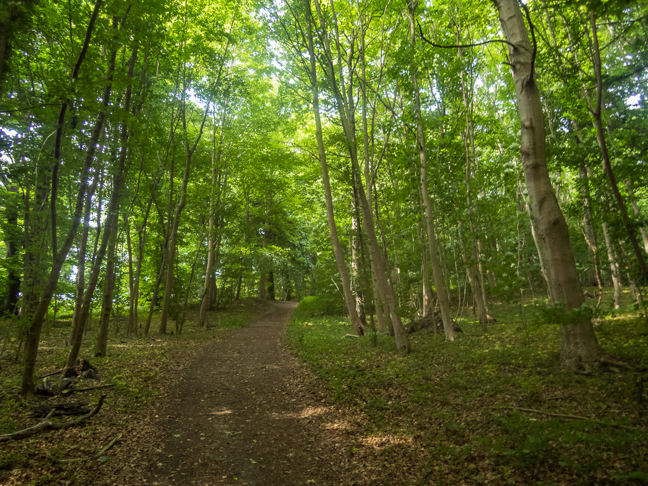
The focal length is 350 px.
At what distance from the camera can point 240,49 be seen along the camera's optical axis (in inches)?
564

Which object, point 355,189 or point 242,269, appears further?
point 242,269

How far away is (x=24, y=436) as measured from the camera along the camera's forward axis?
4.16 meters

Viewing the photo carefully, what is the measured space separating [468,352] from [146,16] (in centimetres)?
987

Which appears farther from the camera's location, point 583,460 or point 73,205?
point 73,205

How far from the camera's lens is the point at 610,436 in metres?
3.14

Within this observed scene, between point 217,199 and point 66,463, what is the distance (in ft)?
40.1

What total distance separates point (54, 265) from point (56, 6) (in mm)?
6765

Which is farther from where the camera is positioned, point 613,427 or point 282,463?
point 282,463

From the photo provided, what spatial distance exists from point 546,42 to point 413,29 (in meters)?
3.52

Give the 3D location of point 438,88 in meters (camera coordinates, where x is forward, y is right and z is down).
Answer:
(9.84, 3.24, -4.38)

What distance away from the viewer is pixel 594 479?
8.99ft

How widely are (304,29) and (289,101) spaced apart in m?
3.36

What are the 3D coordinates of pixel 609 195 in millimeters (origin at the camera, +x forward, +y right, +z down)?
(6914, 5707, -954)

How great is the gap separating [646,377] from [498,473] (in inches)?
96.1

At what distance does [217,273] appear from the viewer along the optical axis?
754 inches

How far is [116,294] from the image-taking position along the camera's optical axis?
14.4 metres

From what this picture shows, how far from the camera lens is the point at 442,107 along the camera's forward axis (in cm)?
1007

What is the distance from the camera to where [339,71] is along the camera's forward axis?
9.38 meters

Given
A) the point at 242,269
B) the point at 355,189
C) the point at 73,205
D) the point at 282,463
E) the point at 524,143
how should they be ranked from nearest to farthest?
the point at 282,463 → the point at 524,143 → the point at 355,189 → the point at 73,205 → the point at 242,269

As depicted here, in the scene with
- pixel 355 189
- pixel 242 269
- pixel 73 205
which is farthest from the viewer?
pixel 242 269

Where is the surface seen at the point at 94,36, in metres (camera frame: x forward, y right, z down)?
(5.78, -3.83, -3.45)

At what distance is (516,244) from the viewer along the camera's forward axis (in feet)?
52.3
